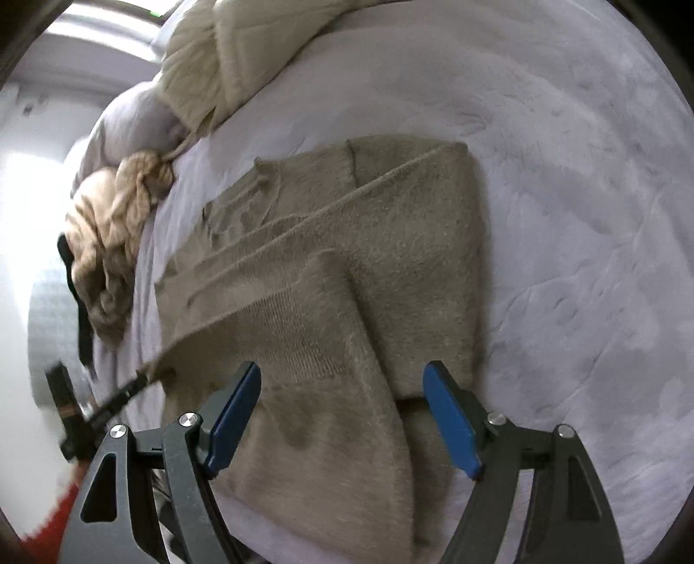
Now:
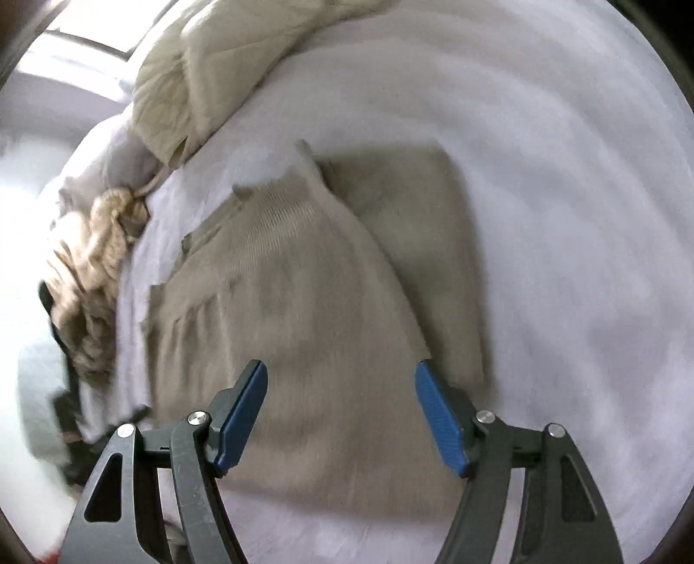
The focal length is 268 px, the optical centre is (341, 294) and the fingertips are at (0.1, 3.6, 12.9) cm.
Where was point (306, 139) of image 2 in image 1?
[331, 120]
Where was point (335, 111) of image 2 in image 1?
[362, 95]
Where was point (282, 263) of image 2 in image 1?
[295, 246]
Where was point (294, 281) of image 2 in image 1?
[304, 266]
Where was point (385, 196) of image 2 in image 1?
[401, 186]
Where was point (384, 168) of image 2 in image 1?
[404, 158]
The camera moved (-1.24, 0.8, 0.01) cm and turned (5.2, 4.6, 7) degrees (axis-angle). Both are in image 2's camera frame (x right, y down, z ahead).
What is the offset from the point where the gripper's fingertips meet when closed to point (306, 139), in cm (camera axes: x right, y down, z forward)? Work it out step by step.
Same point in image 1: (331, 120)
Lens distortion: too large to triangulate
Estimated depth: about 22.4 cm
Right of the camera: about -3.4 cm
Down from the camera: about -14.8 cm
From the fingertips = (right, down, depth) - fingertips = (-3.4, -14.8, 22.4) - (0.1, 3.6, 12.9) = (-3.5, -18.4, 9.5) cm
Would closing now pinch that exact spot? no
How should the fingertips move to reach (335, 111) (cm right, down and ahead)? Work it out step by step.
Same point in image 1: (362, 95)
Lens distortion: too large to triangulate
Estimated depth: about 21.1 cm
Right of the camera: about -0.6 cm
Down from the camera: about -17.3 cm
From the fingertips = (right, down, depth) - fingertips = (-0.6, -17.3, 21.1) - (0.1, 3.6, 12.9) = (-0.7, -20.9, 8.2) cm
Would closing now pinch that exact spot? no
